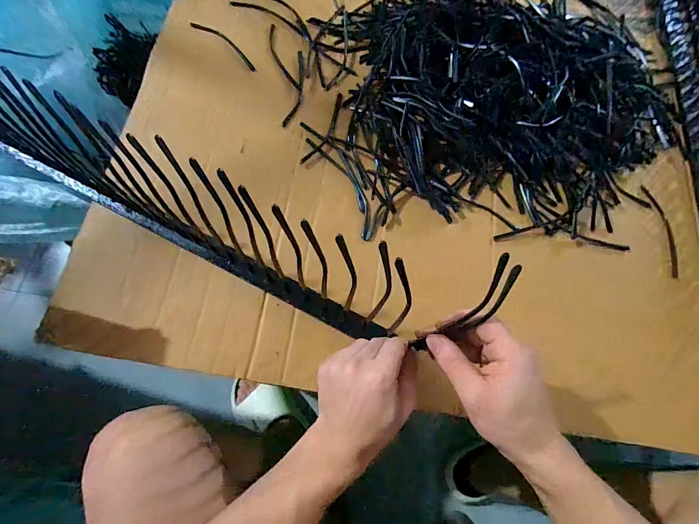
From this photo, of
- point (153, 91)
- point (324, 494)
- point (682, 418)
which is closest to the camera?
point (324, 494)

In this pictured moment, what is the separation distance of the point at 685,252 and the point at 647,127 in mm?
171

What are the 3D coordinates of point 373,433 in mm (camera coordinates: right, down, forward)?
(20, 144, 297)

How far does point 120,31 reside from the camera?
0.843 metres

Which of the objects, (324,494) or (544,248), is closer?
(324,494)

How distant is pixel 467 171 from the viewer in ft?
1.484

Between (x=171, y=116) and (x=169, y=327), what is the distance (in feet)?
0.912

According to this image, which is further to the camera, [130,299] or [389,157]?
[389,157]

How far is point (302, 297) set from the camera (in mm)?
406

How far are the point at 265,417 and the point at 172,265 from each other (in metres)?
0.363

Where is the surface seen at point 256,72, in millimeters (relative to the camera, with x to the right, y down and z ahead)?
(-133, -271, 505)

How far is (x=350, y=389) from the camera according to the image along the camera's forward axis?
30.3 centimetres

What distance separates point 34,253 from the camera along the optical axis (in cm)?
66.1

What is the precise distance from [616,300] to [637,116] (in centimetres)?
25.2

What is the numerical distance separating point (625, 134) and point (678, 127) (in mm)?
97

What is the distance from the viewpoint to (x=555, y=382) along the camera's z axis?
38.7 cm

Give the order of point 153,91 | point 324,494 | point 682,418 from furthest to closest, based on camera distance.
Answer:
point 153,91 > point 682,418 > point 324,494

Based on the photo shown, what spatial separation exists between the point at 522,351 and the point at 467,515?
1.841ft

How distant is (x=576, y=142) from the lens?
448mm

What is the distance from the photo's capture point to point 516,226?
0.438 m

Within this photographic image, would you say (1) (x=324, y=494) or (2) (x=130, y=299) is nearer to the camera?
(1) (x=324, y=494)

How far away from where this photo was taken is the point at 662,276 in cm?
42.3

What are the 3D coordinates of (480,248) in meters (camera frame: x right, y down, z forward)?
(0.159, -0.016, 0.432)
